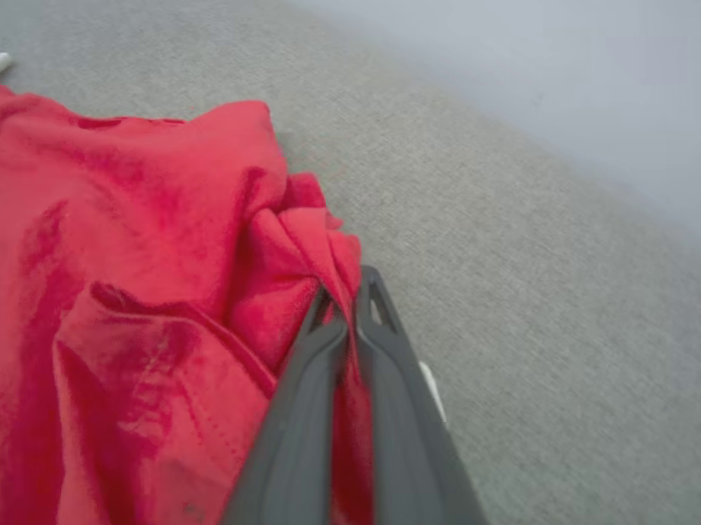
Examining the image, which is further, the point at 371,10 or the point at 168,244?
the point at 371,10

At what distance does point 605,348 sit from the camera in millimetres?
189

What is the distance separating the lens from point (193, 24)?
0.289m

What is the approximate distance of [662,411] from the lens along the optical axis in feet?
0.582

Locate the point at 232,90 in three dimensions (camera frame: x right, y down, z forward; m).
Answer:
(-0.082, -0.119, 0.250)

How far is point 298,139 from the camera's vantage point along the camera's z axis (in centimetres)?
23.4

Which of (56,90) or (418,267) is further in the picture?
(56,90)

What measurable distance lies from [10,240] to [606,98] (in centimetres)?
46.7

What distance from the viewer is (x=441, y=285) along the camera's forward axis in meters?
0.194

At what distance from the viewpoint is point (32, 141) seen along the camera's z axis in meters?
0.192

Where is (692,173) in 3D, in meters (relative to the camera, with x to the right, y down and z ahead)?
(0.328, -0.085, 0.340)

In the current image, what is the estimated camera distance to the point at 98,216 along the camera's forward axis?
0.164 m

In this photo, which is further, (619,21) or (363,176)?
(619,21)

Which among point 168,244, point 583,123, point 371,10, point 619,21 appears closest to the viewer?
point 168,244

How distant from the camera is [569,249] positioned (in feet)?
0.723

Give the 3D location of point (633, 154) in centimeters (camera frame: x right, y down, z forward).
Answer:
(28.7, -11.0, 36.4)

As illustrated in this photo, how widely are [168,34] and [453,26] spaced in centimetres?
29.6

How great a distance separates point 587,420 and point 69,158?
0.949 feet

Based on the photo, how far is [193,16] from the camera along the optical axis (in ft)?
0.969

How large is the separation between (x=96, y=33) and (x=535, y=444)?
39.2 cm

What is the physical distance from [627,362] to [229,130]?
9.40 inches

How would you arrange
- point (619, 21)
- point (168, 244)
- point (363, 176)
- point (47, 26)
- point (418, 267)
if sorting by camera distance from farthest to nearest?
point (619, 21)
point (47, 26)
point (363, 176)
point (418, 267)
point (168, 244)

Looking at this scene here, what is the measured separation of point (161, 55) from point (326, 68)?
0.400 feet
